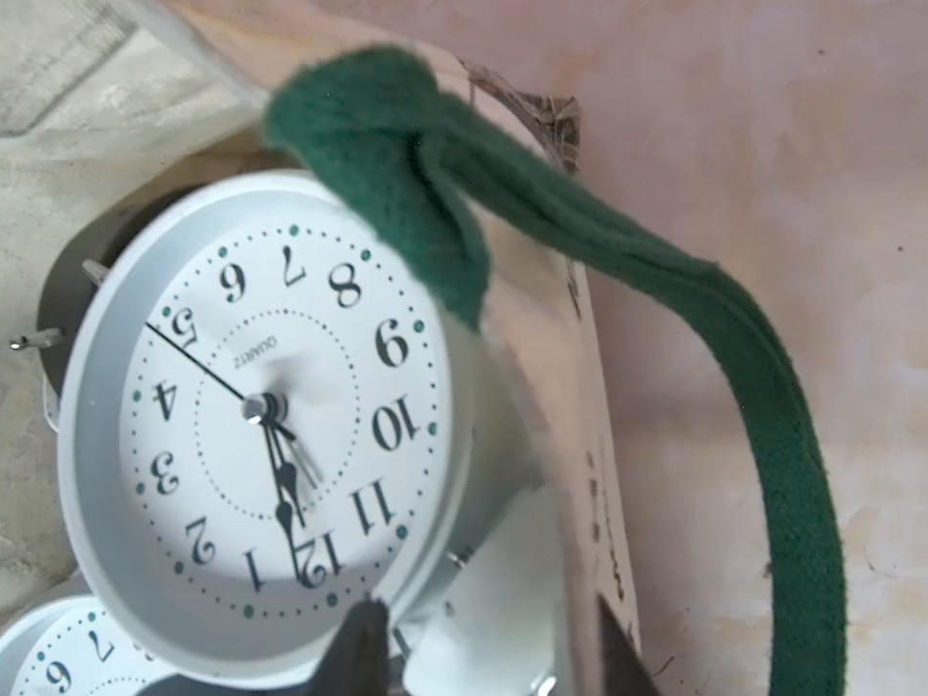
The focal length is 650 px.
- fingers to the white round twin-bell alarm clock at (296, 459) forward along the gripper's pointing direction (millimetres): 49
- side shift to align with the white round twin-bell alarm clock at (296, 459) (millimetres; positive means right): -41
